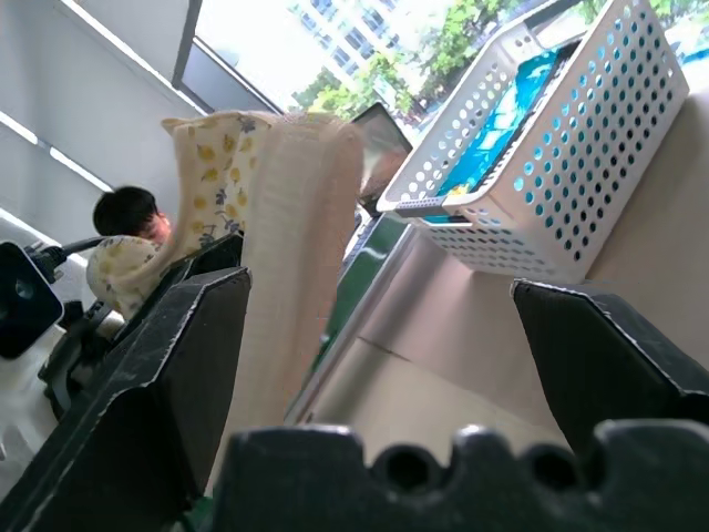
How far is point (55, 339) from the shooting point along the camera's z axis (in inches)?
7.10

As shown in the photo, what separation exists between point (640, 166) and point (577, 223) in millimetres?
87

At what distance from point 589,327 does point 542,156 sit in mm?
296

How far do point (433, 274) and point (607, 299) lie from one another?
462mm

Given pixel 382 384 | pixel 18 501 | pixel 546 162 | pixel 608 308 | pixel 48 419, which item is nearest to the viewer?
pixel 18 501

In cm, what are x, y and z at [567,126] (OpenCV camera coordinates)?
(17.2, -11.0, 34.2)

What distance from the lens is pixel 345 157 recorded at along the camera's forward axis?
168 millimetres

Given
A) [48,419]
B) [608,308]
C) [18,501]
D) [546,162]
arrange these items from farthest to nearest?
1. [546,162]
2. [48,419]
3. [608,308]
4. [18,501]

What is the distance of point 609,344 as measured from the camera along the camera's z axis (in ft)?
0.225

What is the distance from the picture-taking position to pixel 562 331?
8.4cm

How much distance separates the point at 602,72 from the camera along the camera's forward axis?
35.2 cm

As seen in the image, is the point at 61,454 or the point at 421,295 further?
the point at 421,295

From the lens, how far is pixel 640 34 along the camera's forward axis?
366 mm

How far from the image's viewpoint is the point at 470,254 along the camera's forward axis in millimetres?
449

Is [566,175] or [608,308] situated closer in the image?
[608,308]

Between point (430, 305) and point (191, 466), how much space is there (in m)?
0.442

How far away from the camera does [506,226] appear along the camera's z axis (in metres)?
0.342

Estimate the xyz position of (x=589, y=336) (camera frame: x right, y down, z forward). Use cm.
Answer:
(4.1, 1.2, 7.4)

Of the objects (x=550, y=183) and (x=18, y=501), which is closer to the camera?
(x=18, y=501)

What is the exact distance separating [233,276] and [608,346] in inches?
2.76

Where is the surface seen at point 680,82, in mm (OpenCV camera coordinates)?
(301, -167, 393)

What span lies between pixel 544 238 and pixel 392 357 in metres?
0.218

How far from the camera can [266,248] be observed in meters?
0.155
